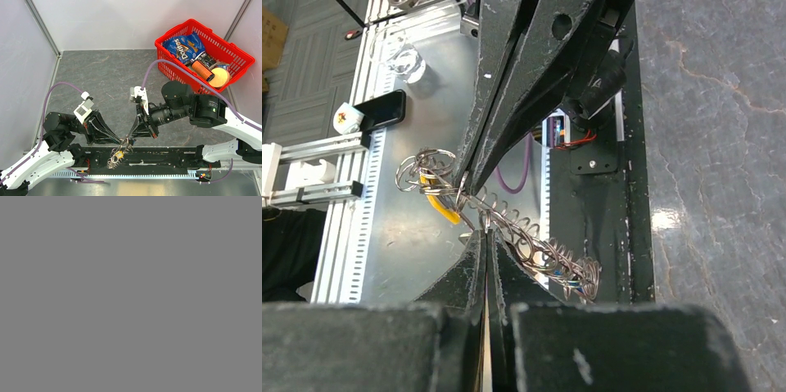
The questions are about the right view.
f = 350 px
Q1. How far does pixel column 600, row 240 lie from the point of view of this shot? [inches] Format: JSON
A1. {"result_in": 20.4}

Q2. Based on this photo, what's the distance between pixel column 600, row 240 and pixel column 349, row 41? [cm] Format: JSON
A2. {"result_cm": 232.4}

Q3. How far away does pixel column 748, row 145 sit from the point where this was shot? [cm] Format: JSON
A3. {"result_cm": 49.5}

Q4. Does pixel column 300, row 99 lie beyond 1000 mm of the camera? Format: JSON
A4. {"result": true}

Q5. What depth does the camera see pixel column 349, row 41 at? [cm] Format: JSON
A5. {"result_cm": 217.1}

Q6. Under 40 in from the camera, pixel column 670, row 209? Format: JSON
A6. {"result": true}

